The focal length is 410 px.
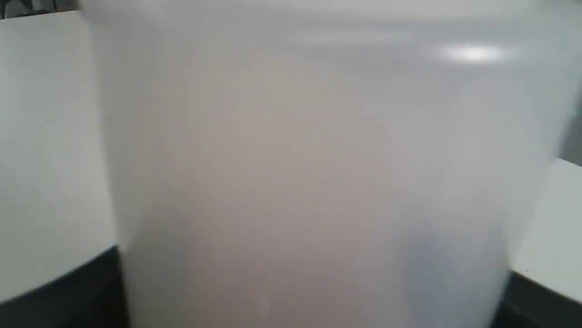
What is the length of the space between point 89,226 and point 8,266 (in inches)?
1.63

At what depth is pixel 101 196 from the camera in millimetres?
250

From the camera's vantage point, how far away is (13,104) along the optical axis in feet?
1.12

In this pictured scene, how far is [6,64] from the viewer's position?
1.358ft

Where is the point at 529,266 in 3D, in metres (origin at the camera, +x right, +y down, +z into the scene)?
(0.141, 0.067, 0.243)

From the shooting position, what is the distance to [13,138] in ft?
0.97

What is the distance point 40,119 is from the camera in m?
0.33

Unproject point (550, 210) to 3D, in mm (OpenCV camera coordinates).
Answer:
(188, 41, 297)

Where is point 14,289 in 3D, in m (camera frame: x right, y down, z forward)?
(-0.127, 0.062, 0.187)

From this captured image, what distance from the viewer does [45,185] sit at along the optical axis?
25.5 cm

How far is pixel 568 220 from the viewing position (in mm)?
287

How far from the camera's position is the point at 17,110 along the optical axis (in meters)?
0.33

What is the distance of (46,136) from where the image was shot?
0.30 metres

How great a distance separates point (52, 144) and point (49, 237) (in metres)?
0.10
